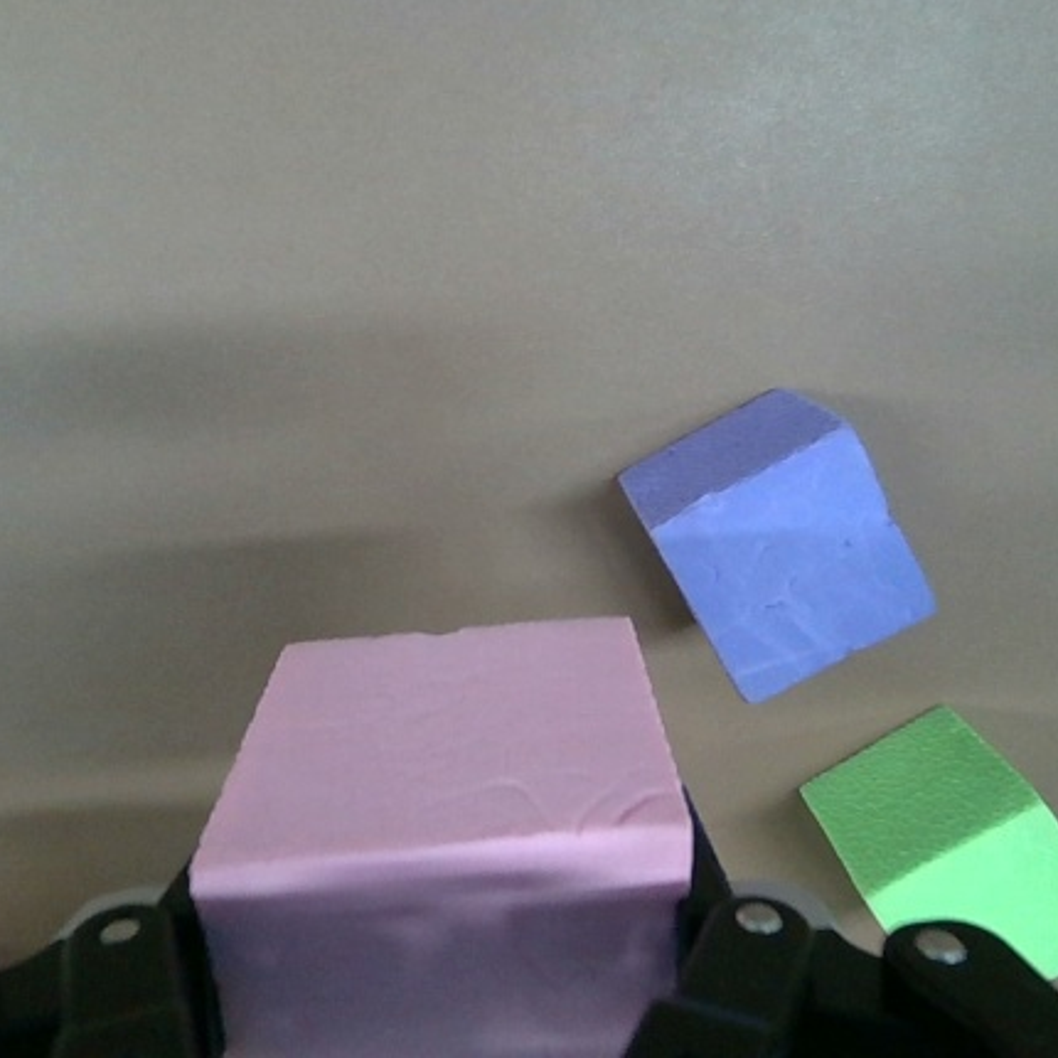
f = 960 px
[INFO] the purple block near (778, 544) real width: 5.9 cm
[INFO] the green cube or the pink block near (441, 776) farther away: The green cube
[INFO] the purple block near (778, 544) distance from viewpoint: 24.6 cm
